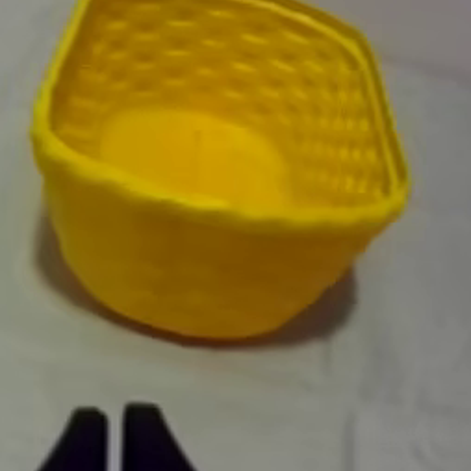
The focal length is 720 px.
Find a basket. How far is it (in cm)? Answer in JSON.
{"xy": [219, 160], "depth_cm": 47.4}
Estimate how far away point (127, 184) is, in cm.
29.0
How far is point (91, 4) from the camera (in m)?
0.39
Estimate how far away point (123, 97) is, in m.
0.47
